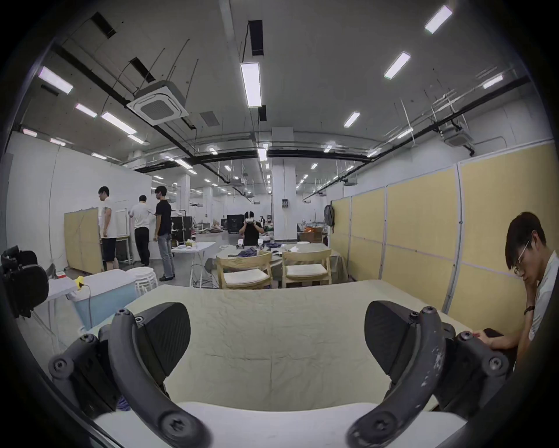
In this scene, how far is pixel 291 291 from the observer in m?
1.219

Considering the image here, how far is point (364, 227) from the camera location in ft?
7.083

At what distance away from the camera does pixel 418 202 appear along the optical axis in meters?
1.144

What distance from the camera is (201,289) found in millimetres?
1220

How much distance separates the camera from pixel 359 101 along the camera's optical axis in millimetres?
4479

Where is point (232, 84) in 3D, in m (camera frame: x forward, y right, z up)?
(3.778, -1.463, 4.348)

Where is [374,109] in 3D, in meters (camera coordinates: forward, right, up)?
(4.768, 3.726, 4.517)

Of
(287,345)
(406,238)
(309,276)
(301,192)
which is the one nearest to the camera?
(287,345)

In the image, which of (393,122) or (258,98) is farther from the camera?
(393,122)

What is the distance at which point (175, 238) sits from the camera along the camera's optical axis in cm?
583.0

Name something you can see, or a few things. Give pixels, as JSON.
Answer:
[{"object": "similar bluish scrap", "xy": [123, 402]}, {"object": "seated person", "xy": [532, 272]}]

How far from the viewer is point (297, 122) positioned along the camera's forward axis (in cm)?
646.8

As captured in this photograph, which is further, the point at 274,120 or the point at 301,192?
the point at 301,192

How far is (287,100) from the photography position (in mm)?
4887

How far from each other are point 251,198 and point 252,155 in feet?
10.045

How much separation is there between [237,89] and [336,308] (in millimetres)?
6075

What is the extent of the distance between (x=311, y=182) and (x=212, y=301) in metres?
8.946

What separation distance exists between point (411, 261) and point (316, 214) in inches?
299.51
